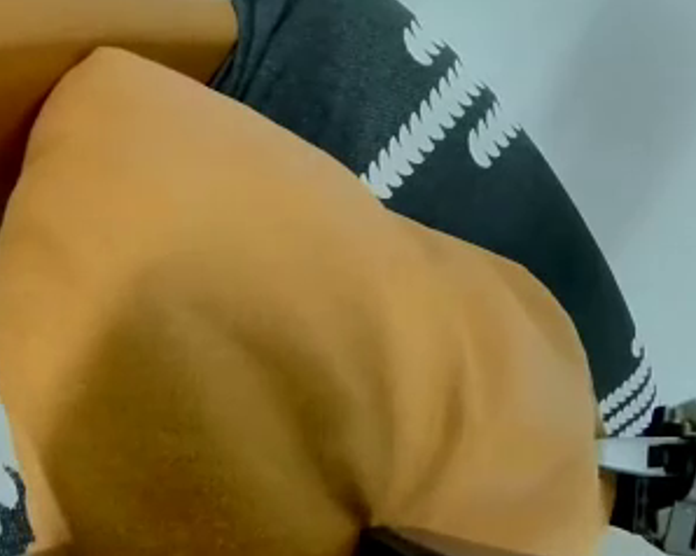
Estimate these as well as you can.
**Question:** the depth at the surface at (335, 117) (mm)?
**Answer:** 398

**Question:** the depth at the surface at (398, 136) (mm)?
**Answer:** 417

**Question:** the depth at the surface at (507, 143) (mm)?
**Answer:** 443

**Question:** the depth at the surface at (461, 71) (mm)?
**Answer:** 416

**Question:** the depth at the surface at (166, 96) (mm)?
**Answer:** 114

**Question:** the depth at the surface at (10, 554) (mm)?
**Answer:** 72

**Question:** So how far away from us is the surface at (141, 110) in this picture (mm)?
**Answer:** 106

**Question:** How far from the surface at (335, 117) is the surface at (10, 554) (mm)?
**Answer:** 455

